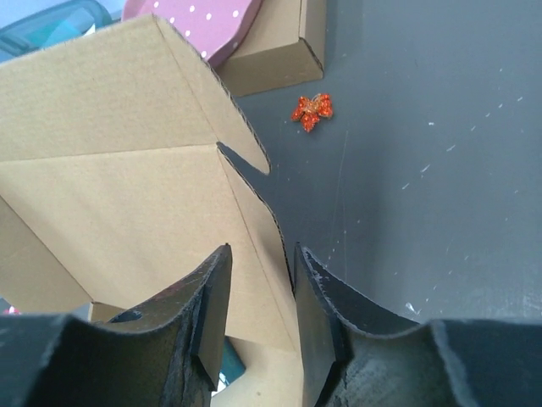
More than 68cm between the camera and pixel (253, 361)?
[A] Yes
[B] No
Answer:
B
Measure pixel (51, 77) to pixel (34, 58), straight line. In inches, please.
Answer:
0.4in.
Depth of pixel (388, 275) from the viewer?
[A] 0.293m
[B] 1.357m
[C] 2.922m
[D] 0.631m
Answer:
A
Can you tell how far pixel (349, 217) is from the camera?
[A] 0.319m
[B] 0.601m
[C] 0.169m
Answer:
A
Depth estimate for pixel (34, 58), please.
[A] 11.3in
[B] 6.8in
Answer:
B
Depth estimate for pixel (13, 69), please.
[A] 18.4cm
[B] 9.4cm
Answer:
A
